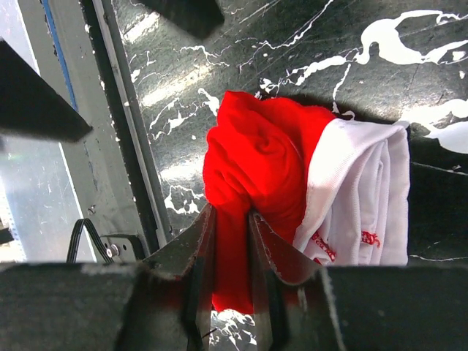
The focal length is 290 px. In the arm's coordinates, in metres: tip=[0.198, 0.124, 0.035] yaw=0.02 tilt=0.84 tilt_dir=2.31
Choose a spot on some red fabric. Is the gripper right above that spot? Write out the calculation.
Red fabric: pixel (262, 142)
Going straight down, the gripper lands at: (265, 198)
Offset right in the picture ≈ 0.018 m
Offset up in the picture ≈ 0.040 m
Picture right, in the arm's axes = (cos(yaw), sin(yaw)) = (cos(0.02), sin(0.02)) = (1.000, 0.020)
Picture up, in the arm's axes = (-sin(yaw), cos(yaw)) = (-0.020, 1.000)
Move = offset right × picture right + offset up × picture up = 0.018 × (1.000, 0.020) + 0.040 × (-0.020, 1.000) = (0.017, 0.040) m
Goal = tip + move = (0.198, 0.124) + (0.017, 0.040) = (0.215, 0.164) m
Length of the move = √(0.017² + 0.040²) = 0.043 m
Lined up (within 0.02 m)? 0.043 ≥ 0.02, so no
